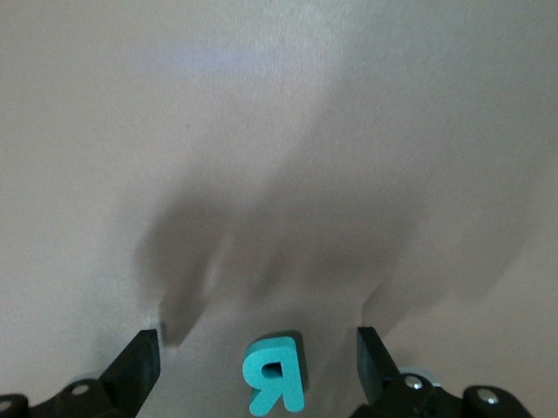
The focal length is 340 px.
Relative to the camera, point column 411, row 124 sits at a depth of 13.8 cm.
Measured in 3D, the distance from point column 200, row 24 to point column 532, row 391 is 22.5 cm.
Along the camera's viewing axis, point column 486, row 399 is 9.3 cm out.
